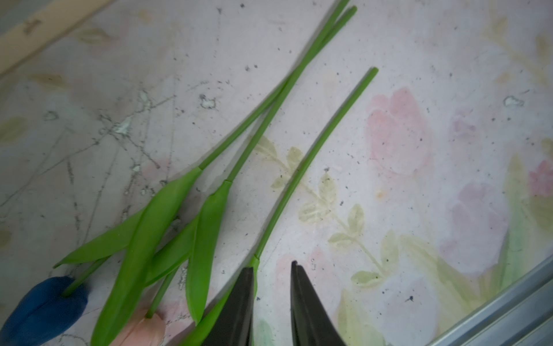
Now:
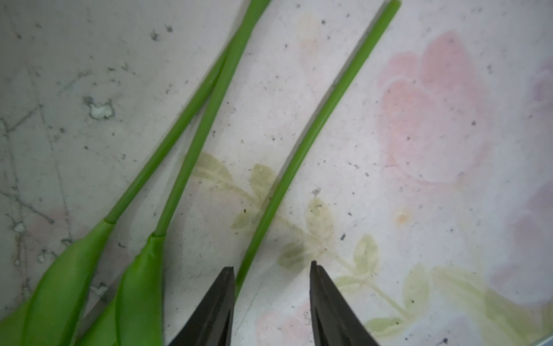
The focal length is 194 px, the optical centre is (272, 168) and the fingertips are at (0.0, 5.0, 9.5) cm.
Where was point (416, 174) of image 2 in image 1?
[388, 167]
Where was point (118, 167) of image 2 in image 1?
[209, 137]
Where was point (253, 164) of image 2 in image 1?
[290, 147]
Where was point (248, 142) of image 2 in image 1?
[289, 133]
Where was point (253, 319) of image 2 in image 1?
[275, 259]
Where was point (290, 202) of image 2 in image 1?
[310, 174]
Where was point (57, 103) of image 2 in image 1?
[184, 96]
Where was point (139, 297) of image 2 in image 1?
[209, 222]
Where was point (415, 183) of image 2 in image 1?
[387, 172]
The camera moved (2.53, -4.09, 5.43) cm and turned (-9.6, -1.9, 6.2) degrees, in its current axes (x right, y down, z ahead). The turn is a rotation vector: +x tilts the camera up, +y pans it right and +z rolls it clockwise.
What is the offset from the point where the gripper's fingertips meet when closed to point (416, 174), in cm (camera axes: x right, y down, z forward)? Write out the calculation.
In image 1: (388, 167)
Lens distortion: small
Corrected for the turn = (388, 167) rotated by (9.6, 1.9, -6.2) degrees = (397, 120)
Shift in y = 120 − 174 = -54 px
Pixels from centre = 120 − 168 = -48 px
Depth = (focal length × move down − pixels from centre × move ahead) / shift = (194 × (-4.09) − (-48) × 5.43) / (-54) = (-793.46 − (-260.64)) / (-54) = -532.82 / (-54) = 9.9 cm
Right of the camera = (x − centre x) × depth / focal length = (416 − 272) × 9.9 / 194 = 7.3 cm
Down from the camera = (y − centre y) × depth / focal length = (174 − 168) × 9.9 / 194 = 0.3 cm
From the fingertips = (right, down, depth) − fingertips = (7.3, 0.3, 9.9) − (0.0, 5.0, 9.5) = (7.3, -4.7, 0.4) cm
If I closed now, would that point be between the fingertips? no
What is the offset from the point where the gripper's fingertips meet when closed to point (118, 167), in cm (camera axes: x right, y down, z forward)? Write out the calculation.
In image 1: (209, 137)
Lens distortion: small
Corrected for the turn = (209, 137) rotated by (9.6, 1.9, -6.2) degrees = (209, 110)
Shift in x = 209 − 118 = 91 px
Pixels from centre = 209 − 272 = -63 px
Depth = (focal length × move right − pixels from centre × move ahead) / shift = (194 × 2.53 − (-63) × 5.43) / 91 = (490.82 − (-342.09)) / 91 = 832.91 / 91 = 9.2 cm
Right of the camera = (x − centre x) × depth / focal length = (118 − 272) × 9.2 / 194 = -7.3 cm
Down from the camera = (y − centre y) × depth / focal length = (167 − 168) × 9.2 / 194 = 0.0 cm
From the fingertips = (right, down, depth) − fingertips = (-7.3, 0.0, 9.2) − (0.0, 5.0, 9.5) = (-7.3, -5.0, -0.3) cm
If I closed now, would that point be between the fingertips? no
